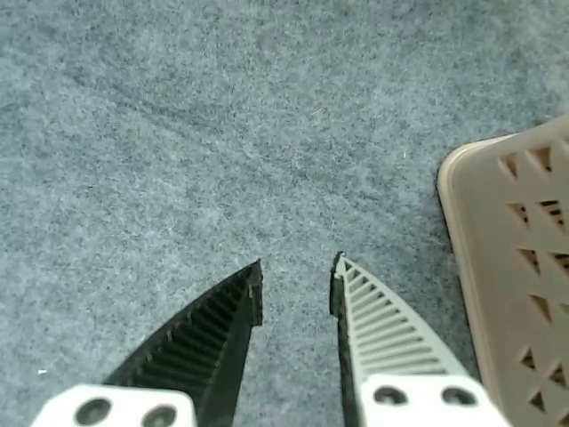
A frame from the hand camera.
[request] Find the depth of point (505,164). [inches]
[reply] About 5.1 inches
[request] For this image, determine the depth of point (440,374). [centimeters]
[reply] About 8.3 centimeters
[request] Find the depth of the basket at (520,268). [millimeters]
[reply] About 129 millimeters
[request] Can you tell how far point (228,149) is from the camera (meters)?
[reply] About 0.176 meters
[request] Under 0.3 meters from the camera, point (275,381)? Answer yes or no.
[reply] Yes
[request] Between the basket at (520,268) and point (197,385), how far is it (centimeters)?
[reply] About 10.6 centimeters
